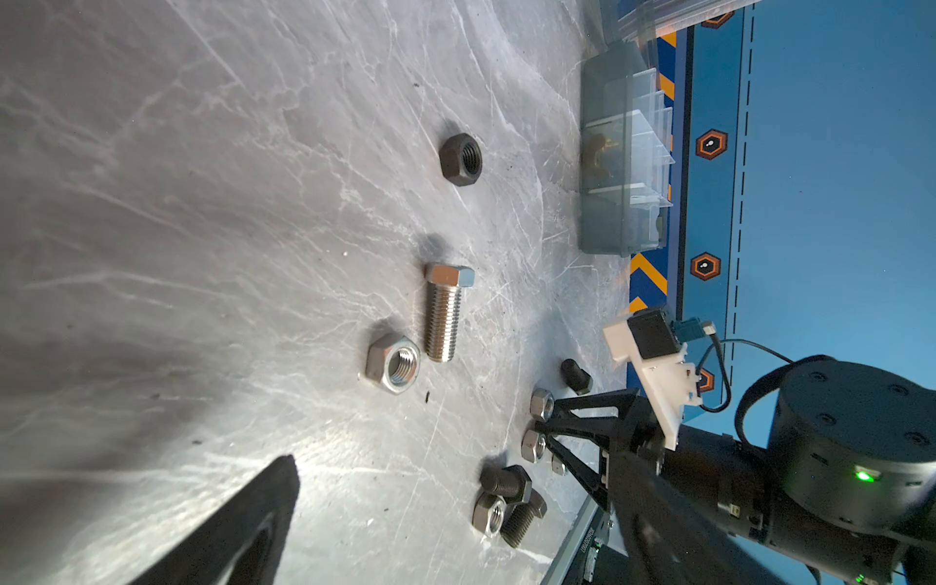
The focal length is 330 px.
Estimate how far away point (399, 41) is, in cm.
16.0
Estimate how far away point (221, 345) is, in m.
0.109
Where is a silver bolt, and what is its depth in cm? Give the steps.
Pixel: (450, 279)
Endpoints: (449, 360), (450, 265)
Size in pixels = √((450 − 449)² + (360 − 265)²) = 95 px
Physical size ≈ 5.0 cm
Distance = focal length × physical size / size in pixels = 330 × 5.0 / 95 = 17.4 cm
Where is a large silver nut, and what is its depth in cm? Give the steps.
Pixel: (391, 368)
Endpoints: (370, 346), (417, 376)
Size in pixels = √((417 − 370)² + (376 − 346)²) = 56 px
Physical size ≈ 2.7 cm
Distance = focal length × physical size / size in pixels = 330 × 2.7 / 56 = 15.9 cm
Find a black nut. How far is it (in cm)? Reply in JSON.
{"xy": [459, 153], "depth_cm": 17.9}
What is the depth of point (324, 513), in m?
0.142
